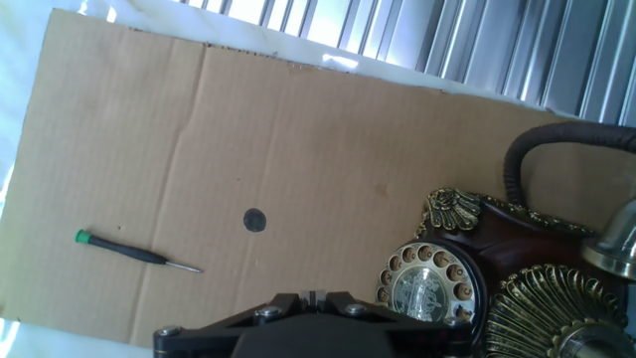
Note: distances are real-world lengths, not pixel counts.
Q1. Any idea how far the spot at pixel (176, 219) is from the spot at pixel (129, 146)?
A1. 8.1 centimeters.

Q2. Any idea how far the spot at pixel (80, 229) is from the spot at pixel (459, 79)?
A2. 38.4 centimeters.

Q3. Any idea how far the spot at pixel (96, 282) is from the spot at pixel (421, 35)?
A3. 38.6 centimeters.

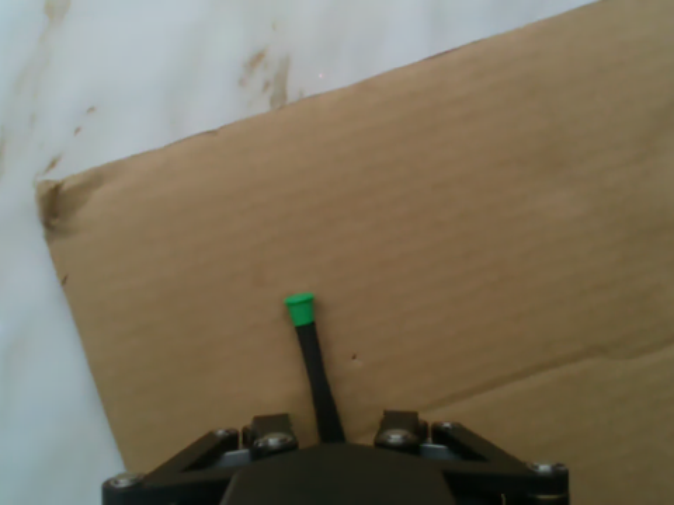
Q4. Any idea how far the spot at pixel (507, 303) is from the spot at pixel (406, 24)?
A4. 12.7 centimeters.

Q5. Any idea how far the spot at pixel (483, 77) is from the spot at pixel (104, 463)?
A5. 22.5 centimeters.

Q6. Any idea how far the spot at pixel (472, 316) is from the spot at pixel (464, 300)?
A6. 0.7 centimeters.

